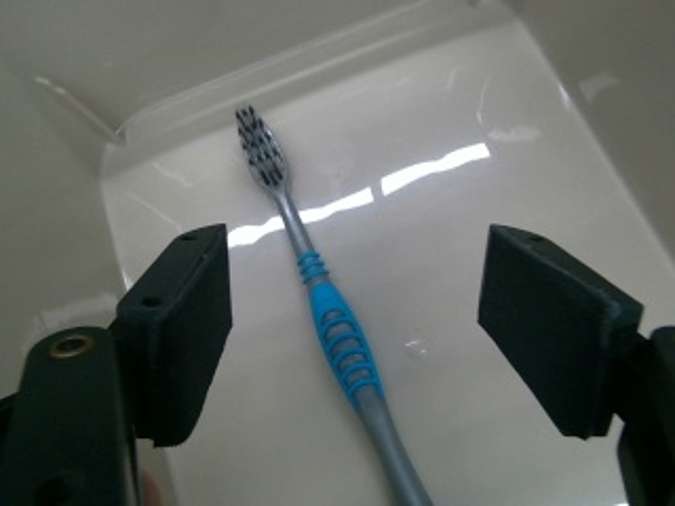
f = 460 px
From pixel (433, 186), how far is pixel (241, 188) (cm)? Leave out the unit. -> 7
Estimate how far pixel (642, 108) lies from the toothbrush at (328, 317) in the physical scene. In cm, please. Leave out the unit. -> 11
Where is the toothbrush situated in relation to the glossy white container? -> The toothbrush is lying inside the glossy white container.
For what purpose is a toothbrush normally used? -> Cleaning teeth
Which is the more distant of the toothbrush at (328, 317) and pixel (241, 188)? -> pixel (241, 188)
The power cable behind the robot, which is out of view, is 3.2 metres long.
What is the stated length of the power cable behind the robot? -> The power cable is stated to be 3.2 metres long.
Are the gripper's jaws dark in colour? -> Yes, the gripper's jaws are dark in colour.
